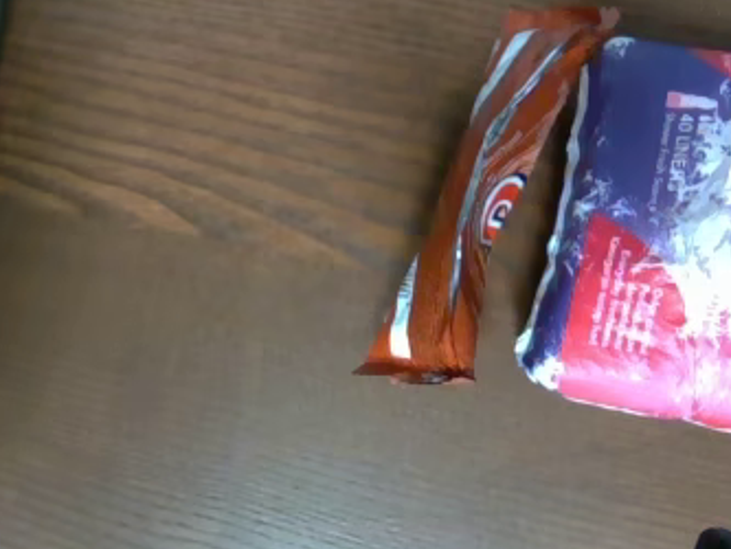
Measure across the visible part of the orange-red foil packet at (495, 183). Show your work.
Physical span: about 17.1 cm
Opposite edges: (411, 383), (569, 9)
Span in pixels = sqrt((569 - 411)^2 + (383 - 9)^2) = 406 px
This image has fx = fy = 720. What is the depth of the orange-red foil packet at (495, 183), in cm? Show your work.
Distance from the camera = focal length * physical span / span in pixels = 720 * 17.1 / 406 = 30.3 cm
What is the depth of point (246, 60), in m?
0.334
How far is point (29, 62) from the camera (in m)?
0.347
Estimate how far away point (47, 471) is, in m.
0.327
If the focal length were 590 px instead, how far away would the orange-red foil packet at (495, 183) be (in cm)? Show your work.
Distance from the camera = focal length * physical span / span in pixels = 590 * 17.1 / 406 = 24.8 cm
